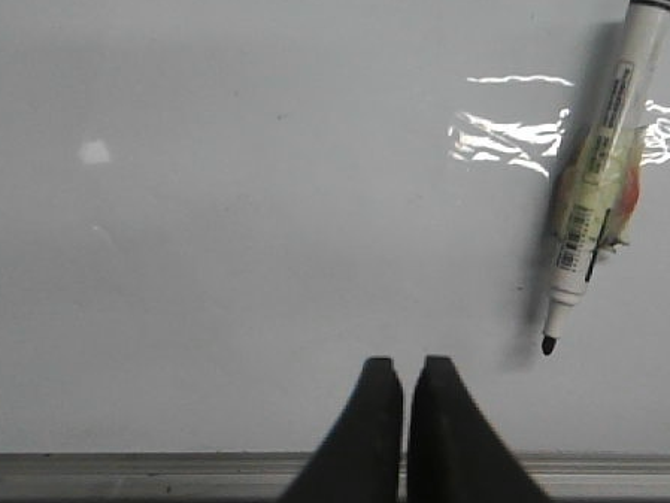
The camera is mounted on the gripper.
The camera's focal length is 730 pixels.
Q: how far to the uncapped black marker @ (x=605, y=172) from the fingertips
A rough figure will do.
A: 6 in from the fingertips.
